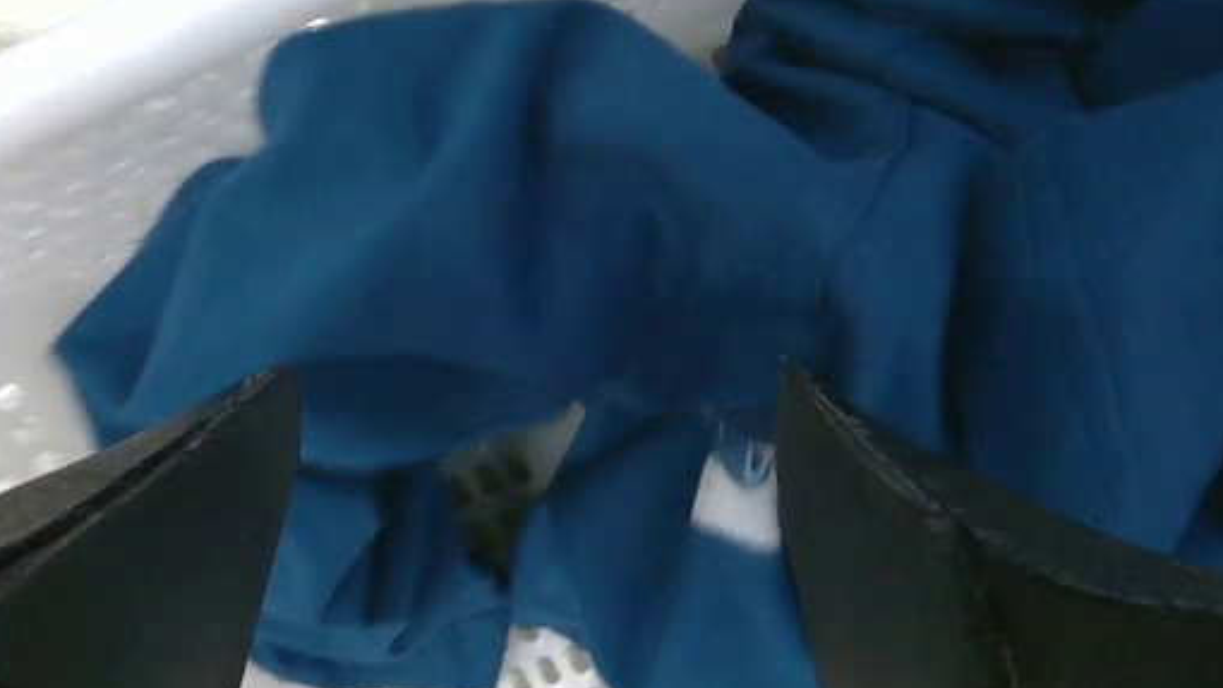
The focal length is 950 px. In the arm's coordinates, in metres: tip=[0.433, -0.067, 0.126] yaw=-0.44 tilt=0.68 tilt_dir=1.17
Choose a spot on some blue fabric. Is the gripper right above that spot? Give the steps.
Blue fabric: at (991, 180)
Spot straight below the gripper: (533, 382)
Offset right in the picture ≈ 0.076 m
Offset up in the picture ≈ 0.031 m
Picture right, in the arm's axes = (cos(yaw), sin(yaw)) = (cos(-0.44), sin(-0.44)) = (0.905, -0.426)
Picture up, in the arm's axes = (-sin(yaw), cos(yaw)) = (0.426, 0.905)
Move = offset right × picture right + offset up × picture up = 0.076 × (0.905, -0.426) + 0.031 × (0.426, 0.905) = (0.082, -0.004) m
Goal = tip + move = (0.433, -0.067) + (0.082, -0.004) = (0.515, -0.071) m
Distance to move = √(0.082² + (-0.004)²) = 0.082 m
Lined up (within 0.02 m)? 0.082 ≥ 0.02, so no
